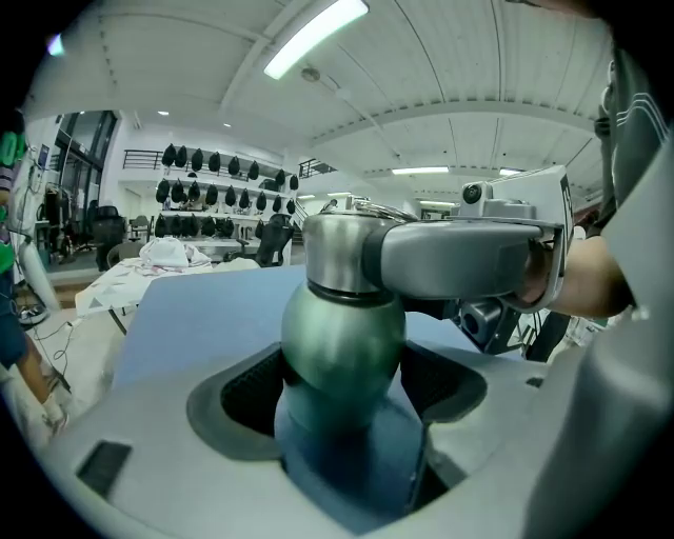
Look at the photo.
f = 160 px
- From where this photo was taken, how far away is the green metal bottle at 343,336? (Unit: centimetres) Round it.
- ~8 centimetres.
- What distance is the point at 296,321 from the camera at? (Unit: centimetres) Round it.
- ~9 centimetres.
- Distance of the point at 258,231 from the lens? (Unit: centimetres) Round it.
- ~208 centimetres.
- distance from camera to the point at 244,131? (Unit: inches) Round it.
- ~86 inches.
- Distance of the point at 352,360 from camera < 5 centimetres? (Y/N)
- N.
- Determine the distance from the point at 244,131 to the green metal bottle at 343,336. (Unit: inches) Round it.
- ~150 inches.
